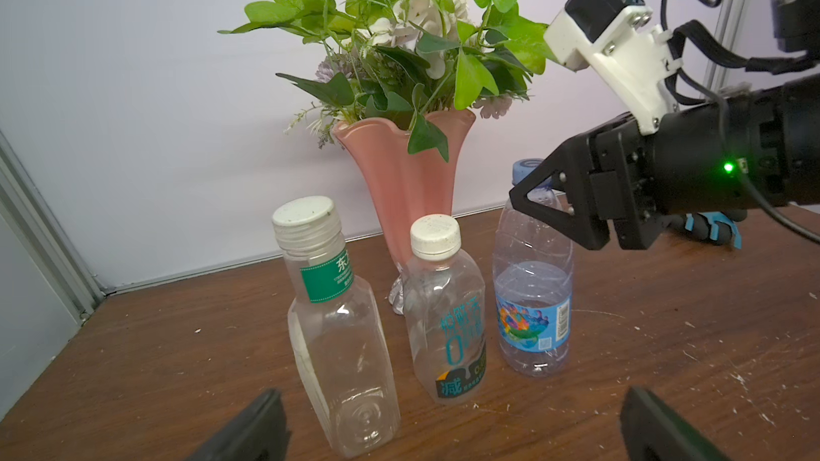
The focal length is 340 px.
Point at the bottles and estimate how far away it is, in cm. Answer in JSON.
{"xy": [346, 346], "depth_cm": 24.2}
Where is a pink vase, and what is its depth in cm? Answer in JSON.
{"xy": [409, 180], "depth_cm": 33.8}
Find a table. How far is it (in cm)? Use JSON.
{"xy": [695, 373], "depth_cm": 32.9}
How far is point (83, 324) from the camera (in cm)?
48.1
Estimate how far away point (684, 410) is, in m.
0.30
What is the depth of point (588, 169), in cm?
19.6
